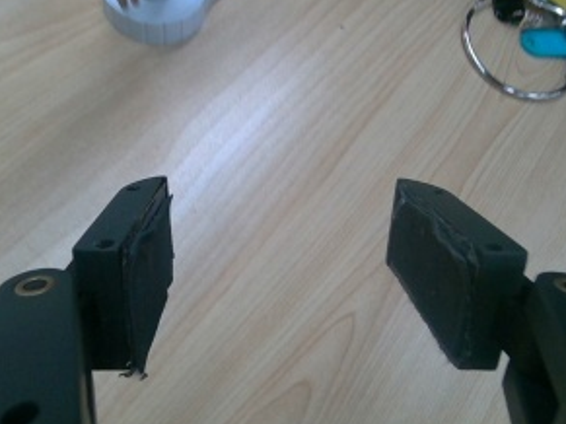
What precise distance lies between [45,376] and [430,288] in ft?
0.25

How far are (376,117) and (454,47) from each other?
8.6 centimetres

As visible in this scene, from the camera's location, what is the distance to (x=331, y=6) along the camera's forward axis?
275mm

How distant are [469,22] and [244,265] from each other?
23.3 centimetres

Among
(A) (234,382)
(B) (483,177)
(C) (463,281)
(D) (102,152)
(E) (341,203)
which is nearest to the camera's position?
(C) (463,281)

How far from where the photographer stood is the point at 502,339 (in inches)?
3.25

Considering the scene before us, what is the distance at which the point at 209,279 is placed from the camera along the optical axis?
199 millimetres

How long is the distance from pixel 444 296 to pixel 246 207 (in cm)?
13.7

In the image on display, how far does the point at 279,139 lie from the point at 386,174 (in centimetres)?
6.3

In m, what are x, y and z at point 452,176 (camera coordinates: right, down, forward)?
(0.097, -0.021, 0.251)

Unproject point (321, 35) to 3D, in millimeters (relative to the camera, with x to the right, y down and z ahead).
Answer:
(24, -109, 265)

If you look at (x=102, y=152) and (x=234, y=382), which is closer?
(x=234, y=382)

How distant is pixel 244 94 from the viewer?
0.779 ft

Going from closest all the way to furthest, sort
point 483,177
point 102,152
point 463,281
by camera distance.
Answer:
point 463,281 → point 102,152 → point 483,177

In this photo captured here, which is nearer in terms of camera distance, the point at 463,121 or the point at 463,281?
the point at 463,281

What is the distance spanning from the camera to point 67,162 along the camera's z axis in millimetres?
201

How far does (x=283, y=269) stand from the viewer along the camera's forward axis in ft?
0.69

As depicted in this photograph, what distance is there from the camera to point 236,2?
0.26 metres

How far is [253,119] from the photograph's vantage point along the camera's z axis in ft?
0.77

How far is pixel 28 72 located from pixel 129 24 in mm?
59

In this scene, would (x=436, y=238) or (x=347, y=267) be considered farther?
(x=347, y=267)

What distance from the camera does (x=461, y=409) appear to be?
0.674ft

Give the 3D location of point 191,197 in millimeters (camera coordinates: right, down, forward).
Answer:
(-46, -7, 210)
